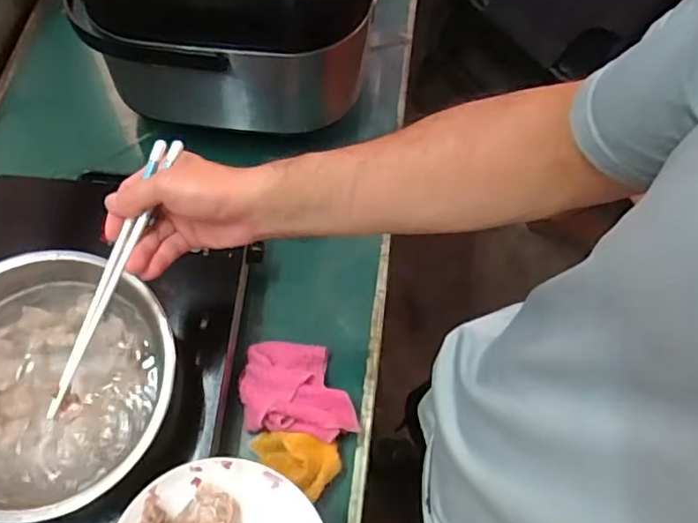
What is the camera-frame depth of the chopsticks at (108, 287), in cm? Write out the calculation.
Edges: (174, 140), (47, 417)
Physical size across the view ≈ 24.9 cm
Size in pixels = √((174 - 47)² + (417 - 140)²) = 305 px
Focal length ≈ 580 px
Distance from the camera = focal length · physical size / size in pixels = 580 · 24.9 / 305 = 47.4 cm
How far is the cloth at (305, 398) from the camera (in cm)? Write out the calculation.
Edges: (239, 397), (351, 398)
Physical size across the view ≈ 11.6 cm
Size in pixels = √((351 - 239)² + (398 - 397)²) = 112 px
Distance from the camera = focal length · physical size / size in pixels = 580 · 11.6 / 112 = 60.1 cm
